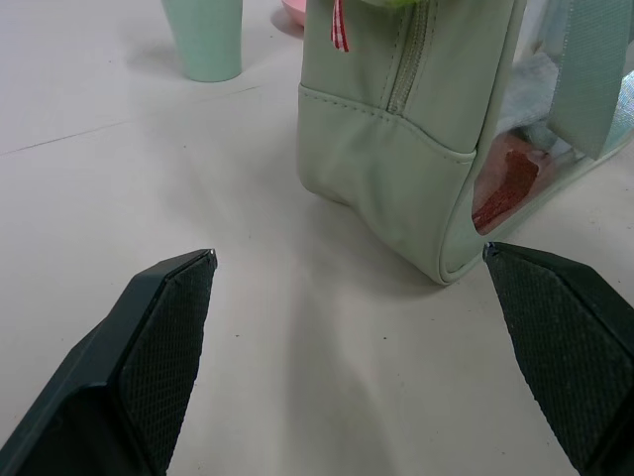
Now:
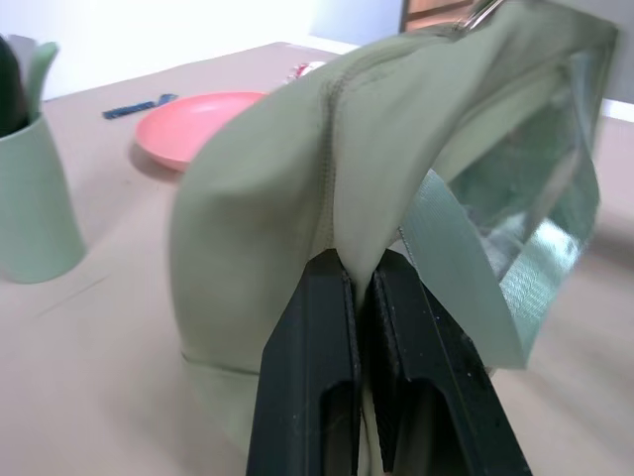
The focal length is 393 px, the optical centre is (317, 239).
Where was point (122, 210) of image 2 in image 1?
[268, 52]
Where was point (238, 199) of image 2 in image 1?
out of view
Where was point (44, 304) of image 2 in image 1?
[210, 95]
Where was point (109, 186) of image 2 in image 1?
[257, 36]
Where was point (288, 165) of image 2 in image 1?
out of view
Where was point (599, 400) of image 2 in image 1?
out of view
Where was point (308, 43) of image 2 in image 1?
out of view
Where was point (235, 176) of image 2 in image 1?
out of view
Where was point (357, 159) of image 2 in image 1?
out of view
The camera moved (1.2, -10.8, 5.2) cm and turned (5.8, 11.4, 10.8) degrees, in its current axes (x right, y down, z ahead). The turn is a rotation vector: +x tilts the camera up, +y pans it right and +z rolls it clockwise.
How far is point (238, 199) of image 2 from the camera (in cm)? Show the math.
In image 1: out of view, so can't triangulate
Depth ≈ 10.0 cm
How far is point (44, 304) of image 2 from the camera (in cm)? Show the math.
In image 1: (210, 95)
Lens distortion: small
Corrected for the turn = (210, 95) rotated by (-5.8, -11.4, -10.8) degrees = (101, 160)
Shift in y = 160 - 304 = -144 px
Pixels from centre = 160 - 239 = -79 px
Depth = (focal length * move down - pixels from centre * move ahead) / shift = (393 * (-10.8) - (-79) * 5.2) / (-144) = (-4244.4 - (-410.8)) / (-144) = -3833.6 / (-144) = 26.6 cm
